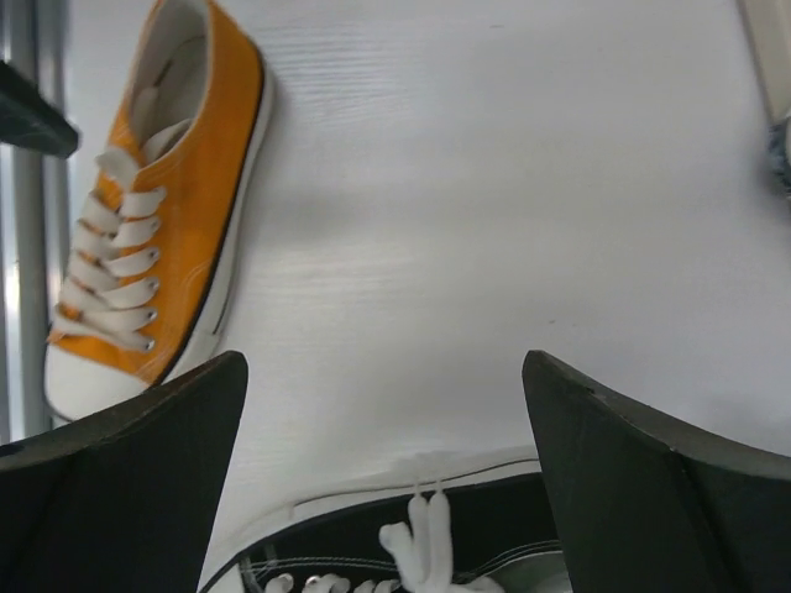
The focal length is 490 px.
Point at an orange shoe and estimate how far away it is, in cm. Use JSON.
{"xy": [139, 315], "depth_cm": 26.0}
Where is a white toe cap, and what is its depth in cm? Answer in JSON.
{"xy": [80, 386], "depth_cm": 26.4}
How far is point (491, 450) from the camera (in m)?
0.30
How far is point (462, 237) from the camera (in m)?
0.30
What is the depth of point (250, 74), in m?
0.27
